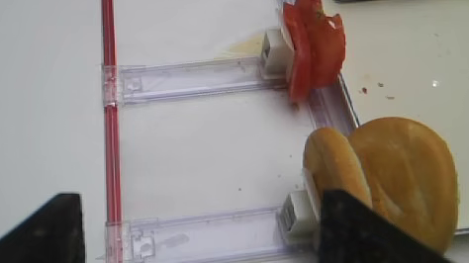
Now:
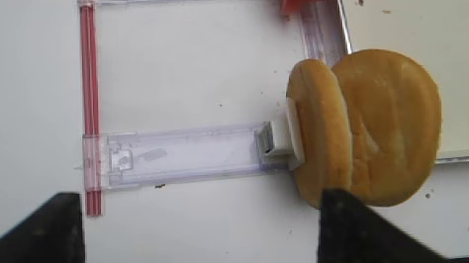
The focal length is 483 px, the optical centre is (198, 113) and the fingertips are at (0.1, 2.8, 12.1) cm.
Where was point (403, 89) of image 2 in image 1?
[413, 148]
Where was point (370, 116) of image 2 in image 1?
[387, 180]
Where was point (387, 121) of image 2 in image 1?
[404, 181]
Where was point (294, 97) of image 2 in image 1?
[310, 167]
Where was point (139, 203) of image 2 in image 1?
out of view
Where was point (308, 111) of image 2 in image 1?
[324, 176]
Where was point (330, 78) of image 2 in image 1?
[341, 139]
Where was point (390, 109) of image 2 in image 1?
[405, 169]
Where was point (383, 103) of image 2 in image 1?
[397, 165]
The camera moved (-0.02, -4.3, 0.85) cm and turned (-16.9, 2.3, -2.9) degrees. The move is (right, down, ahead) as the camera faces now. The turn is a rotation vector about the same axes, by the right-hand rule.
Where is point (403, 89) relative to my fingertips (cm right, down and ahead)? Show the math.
Same point in image 1: (413, 148)
Lens distortion: small
Corrected for the turn = (413, 148) rotated by (16.9, -2.3, 2.9) degrees = (396, 15)
Parallax in y = 15 - 89 = -74 px
Pixels from centre = 15 - 113 = -98 px
Depth = (focal length · move down - pixels from centre · move ahead) / parallax = (483 · (-4.3) - (-98) · 0.85) / (-74) = (-2076.9 - (-83.3)) / (-74) = -1993.6 / (-74) = 26.9 cm
Right of the camera ≈ 11.3 cm
Down from the camera ≈ -1.4 cm
Offset = (right, down, depth) - fingertips = (11.3, -1.4, 26.9) - (0.1, 2.8, 12.1) = (11.2, -4.2, 14.8) cm
If I closed now, would that point be between the fingertips? no
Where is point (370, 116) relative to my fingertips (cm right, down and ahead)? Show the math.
Same point in image 1: (387, 180)
Lens distortion: small
Corrected for the turn = (387, 180) rotated by (16.9, -2.3, 2.9) degrees = (365, 46)
Parallax in y = 46 - 116 = -70 px
Pixels from centre = 46 - 113 = -67 px
Depth = (focal length · move down - pixels from centre · move ahead) / parallax = (483 · (-4.3) - (-67) · 0.85) / (-70) = (-2076.9 - (-56.95)) / (-70) = -2019.95 / (-70) = 28.9 cm
Right of the camera = (x - centre x) · depth / focal length = (370 - 198) · 28.9 / 483 = 10.3 cm
Down from the camera = (y - centre y) · depth / focal length = (116 - 113) · 28.9 / 483 = 0.2 cm
Offset = (right, down, depth) - fingertips = (10.3, 0.2, 28.9) - (0.1, 2.8, 12.1) = (10.2, -2.6, 16.8) cm
If I closed now, would that point be between the fingertips? no
